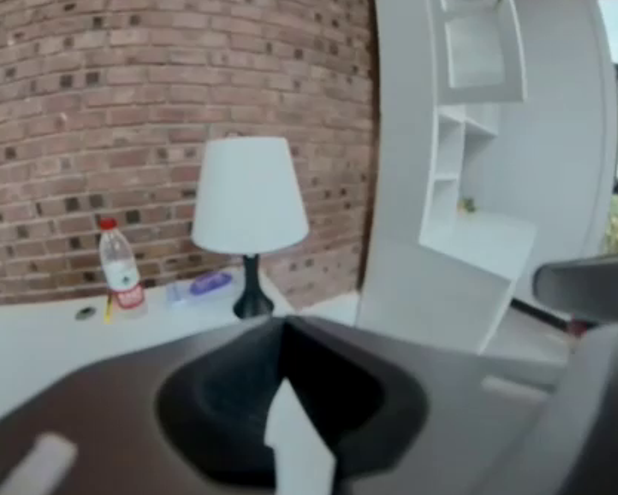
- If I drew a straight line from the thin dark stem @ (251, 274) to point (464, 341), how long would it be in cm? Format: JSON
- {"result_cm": 81.7}
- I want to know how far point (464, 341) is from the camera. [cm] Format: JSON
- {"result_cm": 75.4}
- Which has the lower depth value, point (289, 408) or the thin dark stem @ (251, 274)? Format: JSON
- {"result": "point (289, 408)"}
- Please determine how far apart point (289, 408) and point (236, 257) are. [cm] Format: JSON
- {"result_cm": 55.3}
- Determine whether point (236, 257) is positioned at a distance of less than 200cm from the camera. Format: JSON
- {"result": true}
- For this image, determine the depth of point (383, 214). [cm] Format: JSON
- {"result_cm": 96.0}
